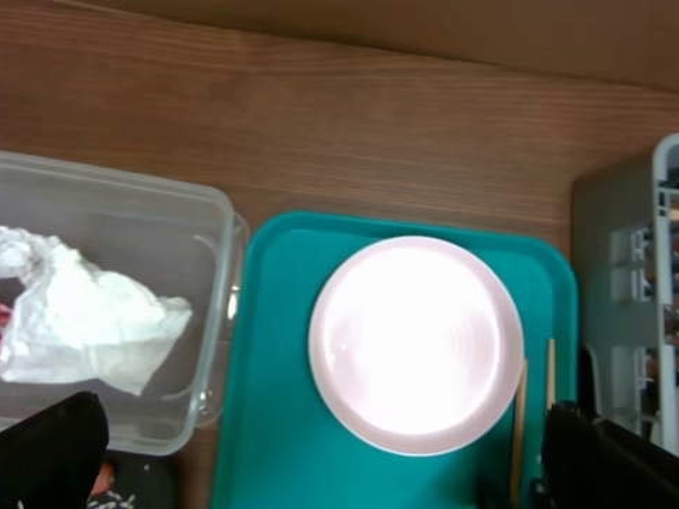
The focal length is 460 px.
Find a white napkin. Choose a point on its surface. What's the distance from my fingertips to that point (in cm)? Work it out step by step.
Where the fingertips would meet: pixel (322, 418), depth ≈ 9.5 cm
White napkin: pixel (94, 330), depth ≈ 37.0 cm
Ahead = object depth − fingertip depth = 37.0 − 9.5 = 27.5 cm
Right of the fingertips ≈ -18.7 cm
Down from the fingertips ≈ 2.7 cm
Total distance = √(ahead² + right² + down²) = √(27.5² + (-18.7)² + 2.7²) = 33.4 cm
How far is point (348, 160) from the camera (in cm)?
44.8
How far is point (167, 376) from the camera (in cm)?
39.7
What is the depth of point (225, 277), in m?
0.324
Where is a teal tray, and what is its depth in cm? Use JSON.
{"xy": [294, 464], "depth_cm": 39.4}
